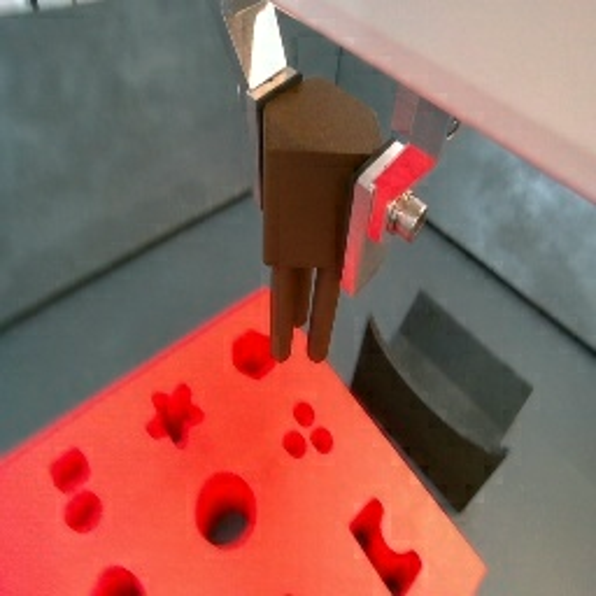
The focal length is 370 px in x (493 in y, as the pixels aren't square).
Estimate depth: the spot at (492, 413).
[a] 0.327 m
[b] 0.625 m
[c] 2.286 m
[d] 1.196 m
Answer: [a] 0.327 m
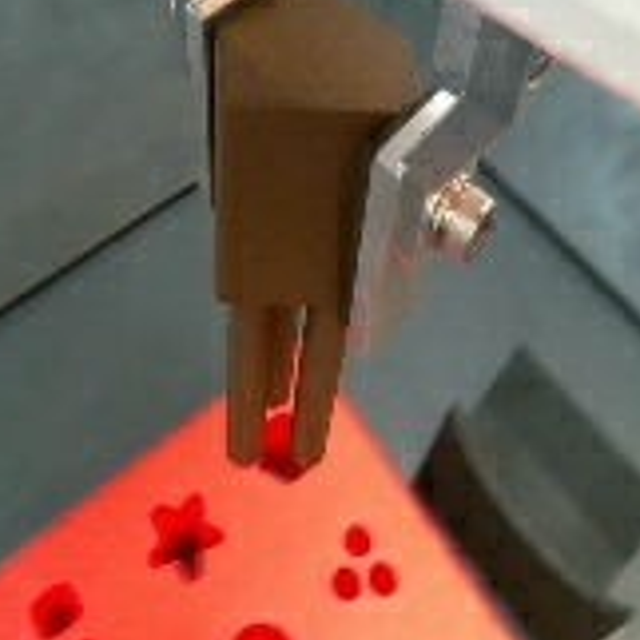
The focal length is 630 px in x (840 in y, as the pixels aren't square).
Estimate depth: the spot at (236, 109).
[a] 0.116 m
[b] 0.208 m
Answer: [a] 0.116 m
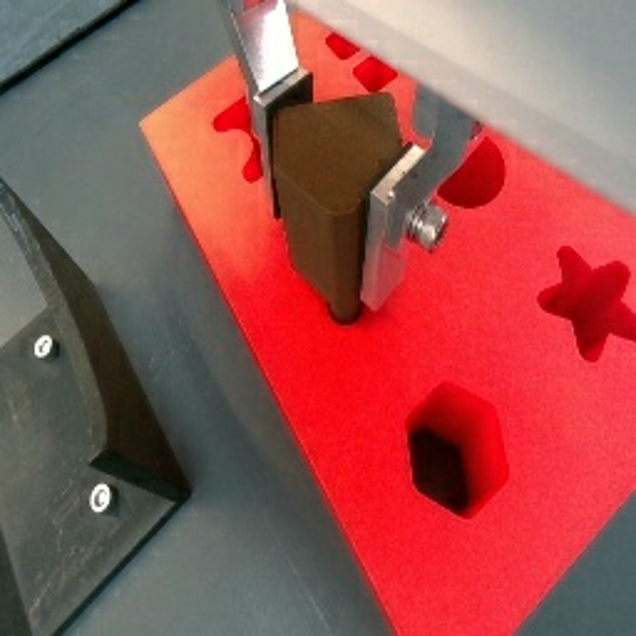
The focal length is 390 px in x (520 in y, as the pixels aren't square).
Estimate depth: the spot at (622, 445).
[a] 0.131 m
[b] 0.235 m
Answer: [a] 0.131 m
